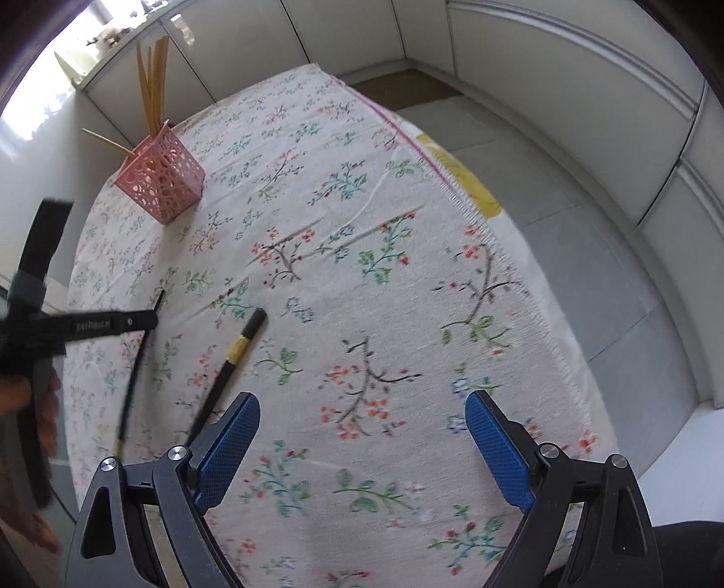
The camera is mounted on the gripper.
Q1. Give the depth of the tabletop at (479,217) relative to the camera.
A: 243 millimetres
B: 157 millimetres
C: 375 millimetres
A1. B

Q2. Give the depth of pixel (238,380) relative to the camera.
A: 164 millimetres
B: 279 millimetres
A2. A

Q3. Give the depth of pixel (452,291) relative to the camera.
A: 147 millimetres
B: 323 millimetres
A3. A

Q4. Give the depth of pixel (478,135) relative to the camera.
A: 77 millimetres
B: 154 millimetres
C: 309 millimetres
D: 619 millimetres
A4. D

